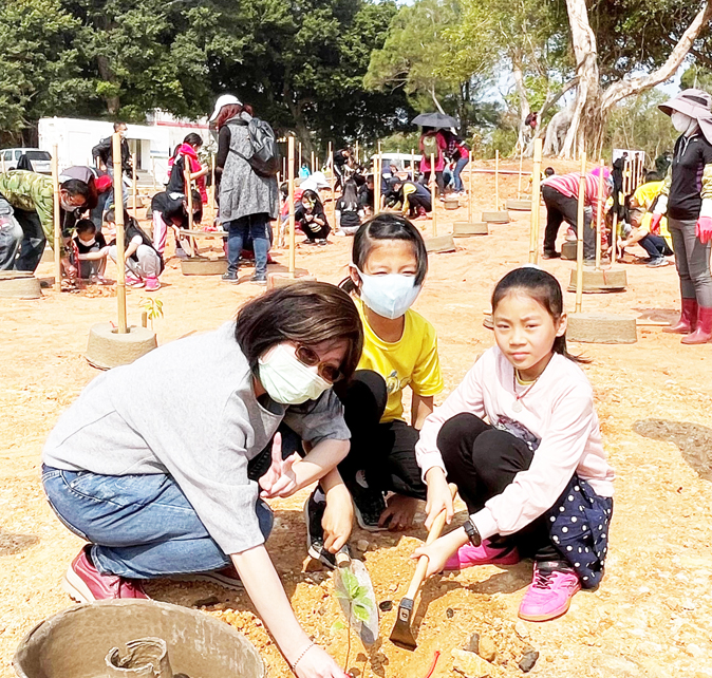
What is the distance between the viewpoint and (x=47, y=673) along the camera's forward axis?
5.56ft

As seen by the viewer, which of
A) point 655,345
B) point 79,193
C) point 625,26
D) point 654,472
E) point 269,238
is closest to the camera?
point 654,472

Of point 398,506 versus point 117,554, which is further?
point 398,506

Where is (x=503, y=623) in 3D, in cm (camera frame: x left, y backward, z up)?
(-37, -211, -71)

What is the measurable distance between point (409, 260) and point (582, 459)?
0.73m

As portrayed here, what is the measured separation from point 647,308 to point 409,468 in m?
5.05

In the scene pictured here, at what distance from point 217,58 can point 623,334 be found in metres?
29.3

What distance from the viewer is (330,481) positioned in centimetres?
222

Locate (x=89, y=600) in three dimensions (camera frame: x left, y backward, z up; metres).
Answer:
(0.66, -2.07, -0.64)

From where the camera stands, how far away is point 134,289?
7.78 meters

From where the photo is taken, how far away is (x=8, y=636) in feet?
6.59

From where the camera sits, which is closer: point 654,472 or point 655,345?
point 654,472

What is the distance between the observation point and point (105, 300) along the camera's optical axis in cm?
707

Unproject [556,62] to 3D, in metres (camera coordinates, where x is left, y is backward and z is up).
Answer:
(-5.95, -25.13, 8.22)

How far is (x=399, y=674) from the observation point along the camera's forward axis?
77.4 inches

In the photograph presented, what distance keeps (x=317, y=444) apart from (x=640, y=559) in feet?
3.38

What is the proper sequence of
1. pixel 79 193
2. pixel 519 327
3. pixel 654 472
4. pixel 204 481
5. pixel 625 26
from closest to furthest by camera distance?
pixel 204 481, pixel 519 327, pixel 654 472, pixel 79 193, pixel 625 26

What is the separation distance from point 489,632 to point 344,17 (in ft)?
118

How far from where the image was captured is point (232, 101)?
7.43 m

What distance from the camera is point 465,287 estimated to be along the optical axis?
8215 millimetres

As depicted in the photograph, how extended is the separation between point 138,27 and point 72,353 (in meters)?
26.4

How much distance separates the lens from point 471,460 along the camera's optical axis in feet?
7.53

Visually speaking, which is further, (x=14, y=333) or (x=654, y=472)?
(x=14, y=333)
